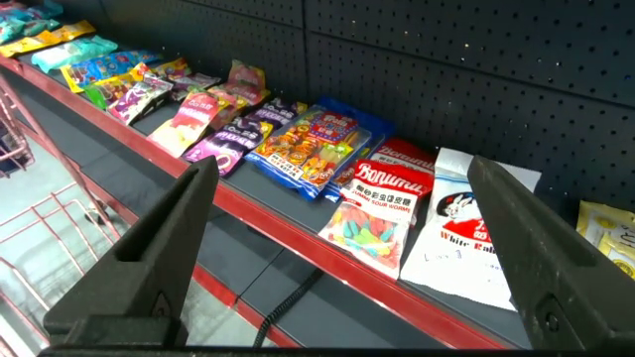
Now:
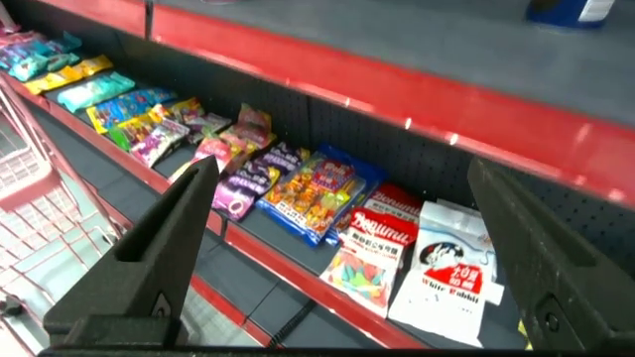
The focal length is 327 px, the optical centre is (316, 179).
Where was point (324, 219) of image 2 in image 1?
[324, 171]
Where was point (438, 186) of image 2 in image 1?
[453, 137]
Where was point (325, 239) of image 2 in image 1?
[325, 195]
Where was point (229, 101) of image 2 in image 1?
[219, 62]
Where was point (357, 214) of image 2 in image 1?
[362, 166]
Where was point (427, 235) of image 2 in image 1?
[444, 185]
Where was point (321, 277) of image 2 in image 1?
[320, 234]
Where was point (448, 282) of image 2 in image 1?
[472, 236]
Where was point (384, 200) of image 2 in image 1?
[392, 154]
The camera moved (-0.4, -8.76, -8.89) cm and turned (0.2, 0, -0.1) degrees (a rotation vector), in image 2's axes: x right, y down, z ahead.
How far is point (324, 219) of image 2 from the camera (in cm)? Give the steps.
Match in image 1: (324, 171)
Lens distortion: small
Without the rotation = (324, 171) rotated by (-0.2, 0, 0.1) degrees = (324, 172)
Disparity in y = 172 − 219 = -47 px
Pixels from centre = 172 − 179 = -7 px
Depth = (focal length × move down − pixels from centre × move ahead) / disparity = (327 × (-8.76) − (-7) × (-8.89)) / (-47) = (-2864.52 − 62.23) / (-47) = -2926.75 / (-47) = 62.3 cm
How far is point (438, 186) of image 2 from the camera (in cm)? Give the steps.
Match in image 1: (453, 137)
Lens distortion: small
Without the rotation = (453, 137) rotated by (-0.2, 0, 0.1) degrees = (453, 138)
Disparity in y = 138 − 186 = -48 px
Pixels from centre = 138 − 179 = -41 px
Depth = (focal length × move down − pixels from centre × move ahead) / disparity = (327 × (-8.76) − (-41) × (-8.89)) / (-48) = (-2864.52 − 364.49) / (-48) = -3229.01 / (-48) = 67.3 cm
